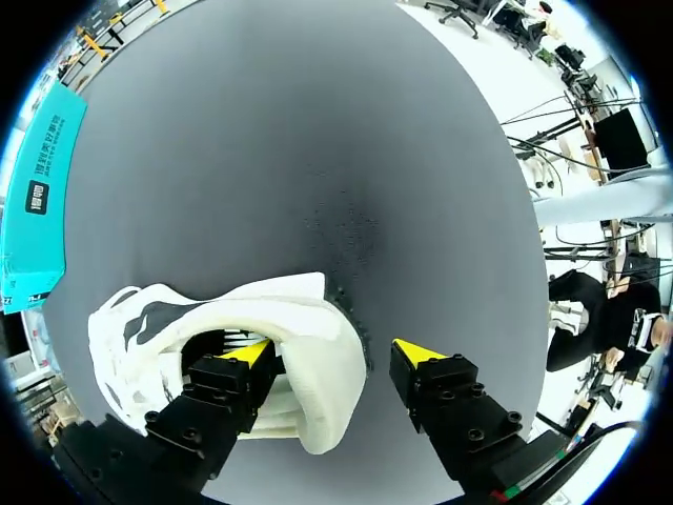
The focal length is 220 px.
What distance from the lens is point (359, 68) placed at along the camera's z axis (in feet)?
0.607

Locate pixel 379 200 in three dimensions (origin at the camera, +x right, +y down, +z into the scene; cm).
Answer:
(3.9, -5.0, 18.5)

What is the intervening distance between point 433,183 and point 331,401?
0.651 ft

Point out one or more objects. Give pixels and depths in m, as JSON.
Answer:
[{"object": "shoe", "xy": [284, 316], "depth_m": 0.097}]

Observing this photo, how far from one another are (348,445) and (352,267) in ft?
0.660

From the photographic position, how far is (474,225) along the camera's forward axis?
7.62 inches

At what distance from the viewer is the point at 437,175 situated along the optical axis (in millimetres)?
190

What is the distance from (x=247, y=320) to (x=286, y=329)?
23mm

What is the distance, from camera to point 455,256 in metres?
0.191

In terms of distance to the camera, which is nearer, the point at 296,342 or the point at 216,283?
the point at 296,342

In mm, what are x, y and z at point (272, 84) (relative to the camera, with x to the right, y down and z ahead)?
(-66, -186, 178)

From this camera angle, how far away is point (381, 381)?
18.5 centimetres

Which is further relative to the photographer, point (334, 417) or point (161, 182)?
point (161, 182)

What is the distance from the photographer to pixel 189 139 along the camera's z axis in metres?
0.171

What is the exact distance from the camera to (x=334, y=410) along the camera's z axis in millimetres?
64

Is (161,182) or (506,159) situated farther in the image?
(506,159)

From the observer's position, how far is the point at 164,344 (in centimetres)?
8.1

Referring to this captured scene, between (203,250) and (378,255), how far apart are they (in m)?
0.153
